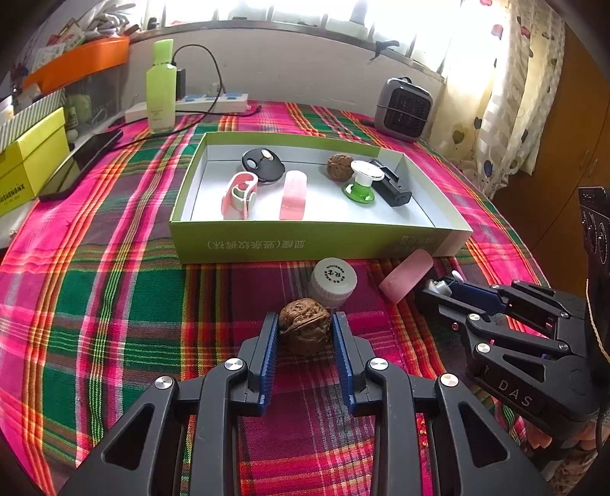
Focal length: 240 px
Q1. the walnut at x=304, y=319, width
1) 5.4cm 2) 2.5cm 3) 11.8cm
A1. 2

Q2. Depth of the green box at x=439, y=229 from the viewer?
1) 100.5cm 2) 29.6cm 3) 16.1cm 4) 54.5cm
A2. 3

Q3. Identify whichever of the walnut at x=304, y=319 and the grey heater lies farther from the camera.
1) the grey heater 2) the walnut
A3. 1

